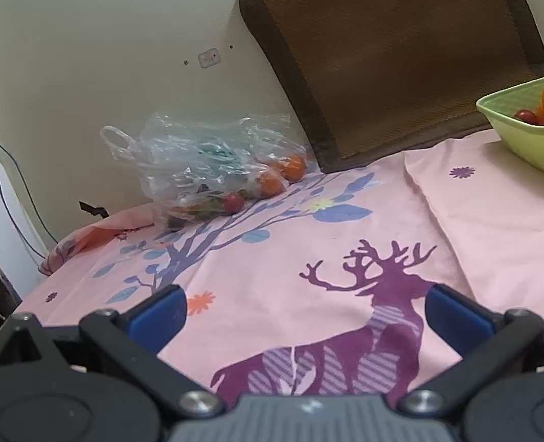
- Is point (372, 71) nearer than 200 mm to the camera or not? True or false?
- False.
- Compared with point (80, 181), is point (124, 325) farther from the camera? True or false?
- False.
- Work out how far point (433, 73) is from the camera's viewpoint.
- 455 mm.
- which is nearer, point (454, 205) or point (149, 179)
- Point (454, 205).
- What's the camera depth reading for point (415, 213)?
- 304 mm.
- Compute the norm of the vector from point (80, 181) to point (372, 71).
- 561 mm.
- Find the distance between point (433, 73) and point (124, 325).
- 495 mm.
